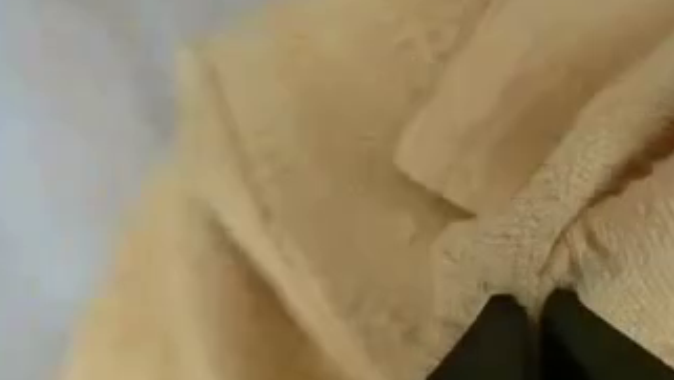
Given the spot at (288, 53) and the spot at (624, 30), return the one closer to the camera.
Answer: The spot at (624, 30)
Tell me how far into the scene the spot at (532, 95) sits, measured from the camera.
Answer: 16.0 cm
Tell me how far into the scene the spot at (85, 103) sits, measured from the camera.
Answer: 22.5 cm
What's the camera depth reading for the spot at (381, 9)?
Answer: 18.2 cm
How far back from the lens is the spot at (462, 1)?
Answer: 17.3 cm
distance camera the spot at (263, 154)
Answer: 19.1 cm
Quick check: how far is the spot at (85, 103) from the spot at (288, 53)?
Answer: 7.3 cm
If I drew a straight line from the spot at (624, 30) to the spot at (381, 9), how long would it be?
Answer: 6.3 cm
